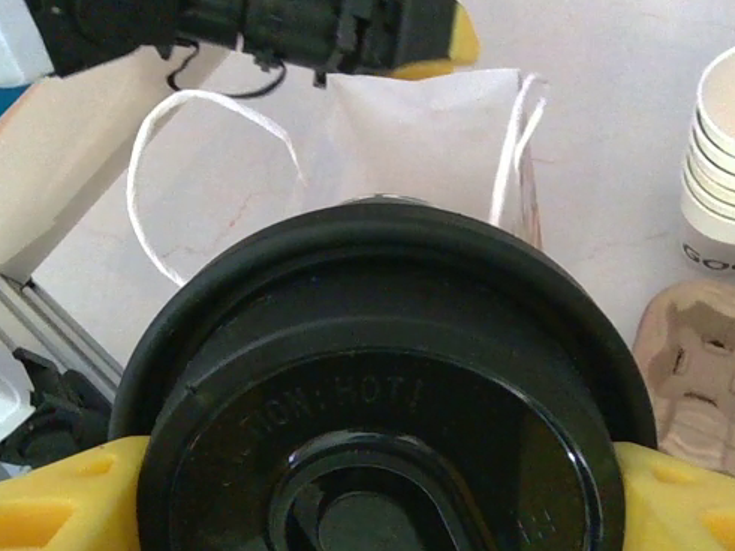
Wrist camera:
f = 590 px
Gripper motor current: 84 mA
Tell me the distance from the camera to the white paper bag located at (418, 131). Roughly is fine. 328 mm from the camera.
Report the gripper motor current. The gripper motor current is 84 mA.
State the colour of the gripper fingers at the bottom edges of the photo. The gripper fingers are yellow.
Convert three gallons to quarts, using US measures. Three US gallons is 12 quarts.
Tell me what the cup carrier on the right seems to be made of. Molded paper pulp
Which sits in front relative to the camera, the surface at (577, 71) or the surface at (618, 316)? The surface at (618, 316) is the nearer one.
Which one is less deep in the scene, the takeout coffee located at (379, 413) or the surface at (717, 44)? Going with the takeout coffee located at (379, 413).
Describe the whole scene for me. A gripper is holding a cup with a dark lid close to the camera, above a pale tabletop. Behind it stands a white bag with rope-like handles, with part of another robot arm above it. A stack of paper cups and a cup carrier sit on the right.
